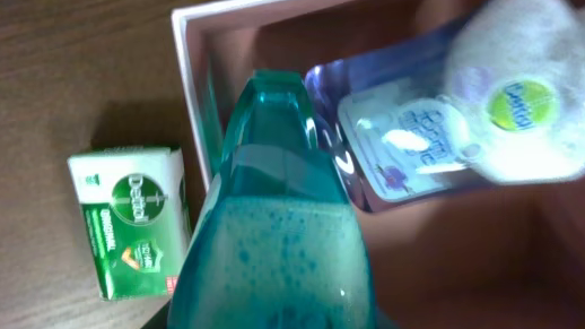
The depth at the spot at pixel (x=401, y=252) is 25 cm.
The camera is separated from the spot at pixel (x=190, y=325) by 6 cm.
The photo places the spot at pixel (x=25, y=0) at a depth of 19 cm.
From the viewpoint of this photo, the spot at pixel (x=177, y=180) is 20 cm away.
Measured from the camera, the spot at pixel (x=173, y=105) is 21 cm away.
